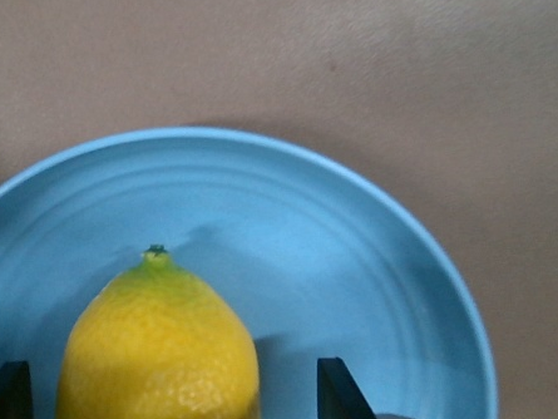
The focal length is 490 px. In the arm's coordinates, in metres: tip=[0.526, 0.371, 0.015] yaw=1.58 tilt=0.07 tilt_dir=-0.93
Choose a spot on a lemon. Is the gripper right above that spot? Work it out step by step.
Lemon: at (158, 381)
Spot straight below the gripper: (175, 365)
Gap right in the picture: about 0.001 m
Gap up in the picture: about 0.019 m (measured parallel to the ground, though from here the point appears below the landing spot)
Picture right, in the arm's axes = (cos(yaw), sin(yaw)) = (cos(1.58), sin(1.58)) = (-0.009, 1.000)
Picture up, in the arm's axes = (-sin(yaw), cos(yaw)) = (-1.000, -0.009)
Move = gap right * picture right + gap up * picture up = 0.001 * (-0.009, 1.000) + 0.019 * (-1.000, -0.009) = (-0.019, 0.001) m
New position = tip + move = (0.526, 0.371) + (-0.019, 0.001) = (0.507, 0.372) m
Length of the move = sqrt((-0.019)^2 + 0.001^2) = 0.019 m
Lined up (within 0.02 m)? 0.019 < 0.02, so yes
